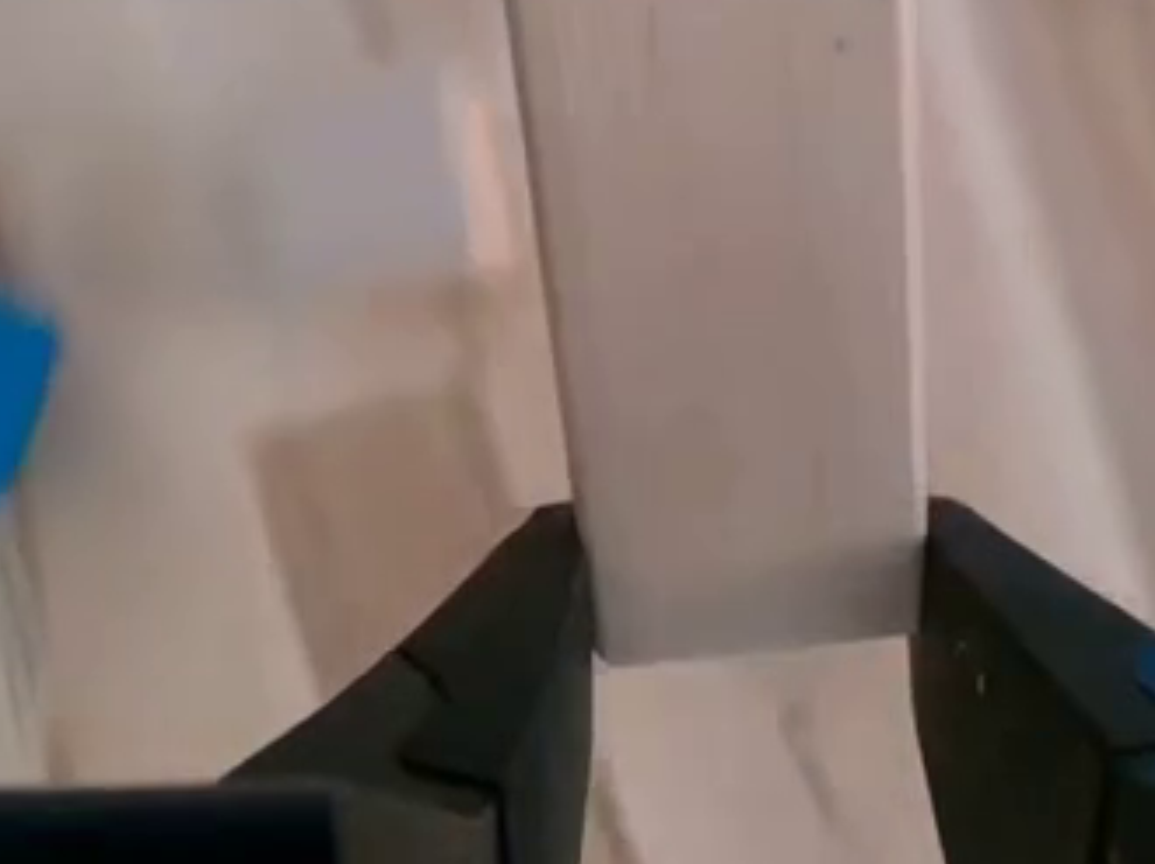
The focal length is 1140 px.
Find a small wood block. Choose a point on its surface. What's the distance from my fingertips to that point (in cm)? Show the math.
Where the fingertips would meet: pixel (742, 549), depth ≈ 10.9 cm
Small wood block: pixel (715, 43), depth ≈ 8.4 cm
Ahead = object depth - fingertip depth = 8.4 - 10.9 = -2.5 cm
Right of the fingertips ≈ -0.4 cm
Down from the fingertips ≈ -4.1 cm
Distance = √(ahead² + right² + down²) = √((-2.5)² + (-0.4)² + (-4.1)²) = 4.8 cm
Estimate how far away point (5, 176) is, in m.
0.19
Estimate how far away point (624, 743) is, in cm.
18.3
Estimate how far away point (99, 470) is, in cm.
19.0
